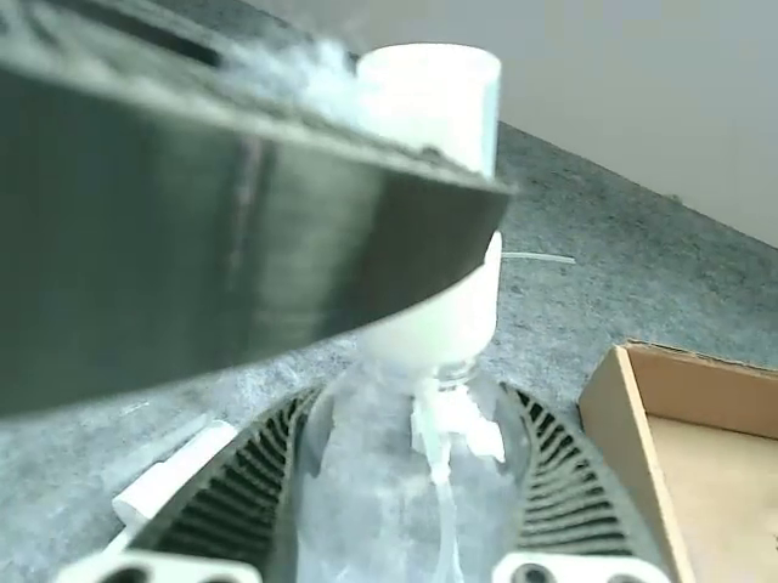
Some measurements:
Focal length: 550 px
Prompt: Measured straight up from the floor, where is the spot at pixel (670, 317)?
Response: 0.0 inches

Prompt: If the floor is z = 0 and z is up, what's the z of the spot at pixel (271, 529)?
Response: 4.5 inches

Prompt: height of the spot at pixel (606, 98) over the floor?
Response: 1.9 inches

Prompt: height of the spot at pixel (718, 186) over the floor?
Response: 0.9 inches

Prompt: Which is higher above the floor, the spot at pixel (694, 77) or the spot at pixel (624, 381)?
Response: the spot at pixel (694, 77)

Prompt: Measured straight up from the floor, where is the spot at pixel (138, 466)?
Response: 0.0 inches

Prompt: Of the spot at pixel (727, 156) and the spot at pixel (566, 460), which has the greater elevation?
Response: the spot at pixel (566, 460)

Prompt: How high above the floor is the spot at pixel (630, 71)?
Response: 2.9 inches

